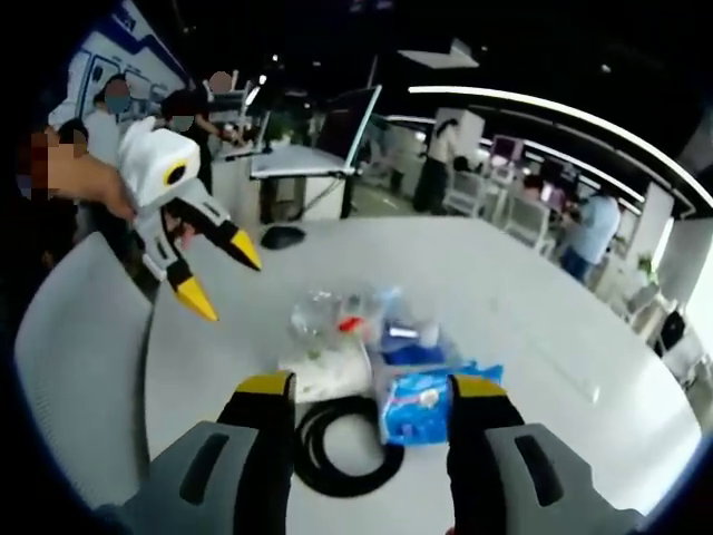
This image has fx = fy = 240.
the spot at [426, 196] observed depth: 3.40 m
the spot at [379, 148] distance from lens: 4.33 m
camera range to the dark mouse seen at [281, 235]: 0.47 m
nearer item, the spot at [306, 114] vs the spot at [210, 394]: The spot at [210, 394]
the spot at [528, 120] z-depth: 3.36 m
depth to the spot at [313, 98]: 3.97 m
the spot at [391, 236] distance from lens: 0.61 m
